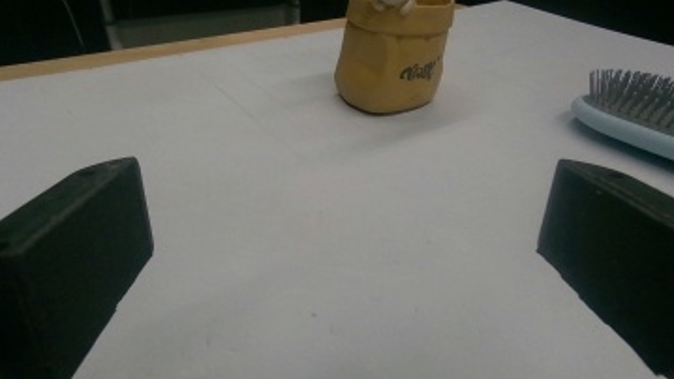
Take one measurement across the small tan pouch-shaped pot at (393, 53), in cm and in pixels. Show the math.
Physical size ≈ 7.5 cm
Edge pixels: (344, 34), (443, 53)
Size in pixels = sqrt((443 - 344)^2 + (53 - 34)^2) = 101 px
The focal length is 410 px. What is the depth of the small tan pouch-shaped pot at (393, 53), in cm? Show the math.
Depth = focal length * physical size / size in pixels = 410 * 7.5 / 101 = 30.4 cm
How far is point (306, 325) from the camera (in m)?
0.163
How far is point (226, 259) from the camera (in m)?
0.188
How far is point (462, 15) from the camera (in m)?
0.565
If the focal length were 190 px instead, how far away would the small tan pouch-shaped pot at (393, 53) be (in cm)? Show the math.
Depth = focal length * physical size / size in pixels = 190 * 7.5 / 101 = 14.1 cm
